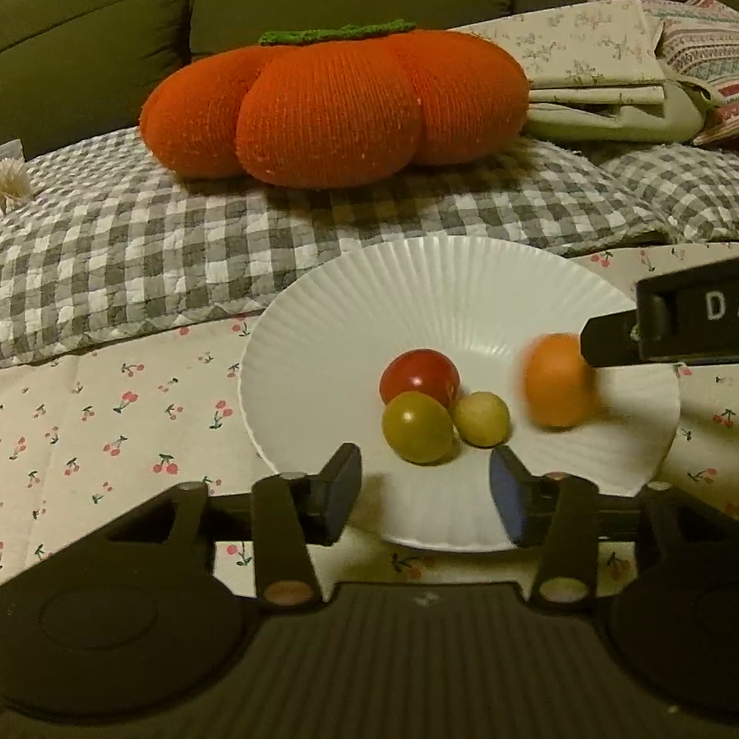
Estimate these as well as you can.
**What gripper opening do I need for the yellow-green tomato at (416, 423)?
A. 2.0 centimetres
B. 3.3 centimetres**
B.

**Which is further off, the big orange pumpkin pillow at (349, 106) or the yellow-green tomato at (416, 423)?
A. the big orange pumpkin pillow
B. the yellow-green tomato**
A.

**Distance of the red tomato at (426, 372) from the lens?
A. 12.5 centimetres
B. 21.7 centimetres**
B.

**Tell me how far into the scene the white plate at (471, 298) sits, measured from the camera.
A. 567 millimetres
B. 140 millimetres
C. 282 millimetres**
C.

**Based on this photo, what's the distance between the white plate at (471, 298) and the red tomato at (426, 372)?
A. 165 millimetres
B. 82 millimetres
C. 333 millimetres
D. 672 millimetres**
B.

